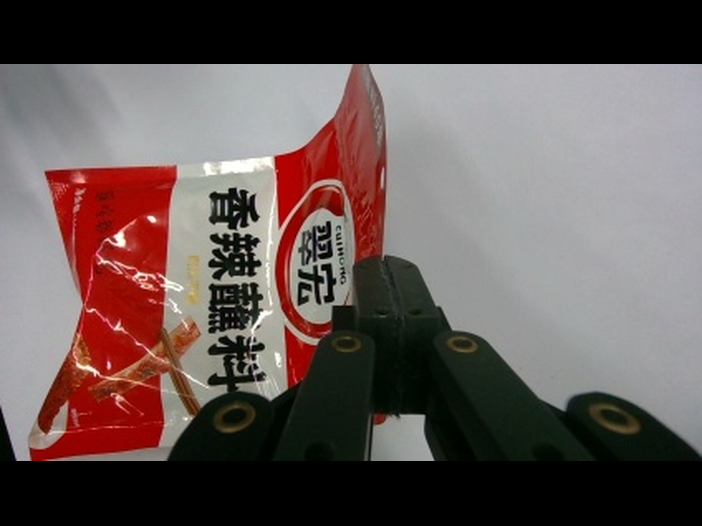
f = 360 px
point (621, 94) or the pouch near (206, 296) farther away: point (621, 94)
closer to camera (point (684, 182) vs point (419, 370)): point (419, 370)
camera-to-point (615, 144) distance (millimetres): 218
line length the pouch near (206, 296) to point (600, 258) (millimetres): 210
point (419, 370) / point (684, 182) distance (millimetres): 231
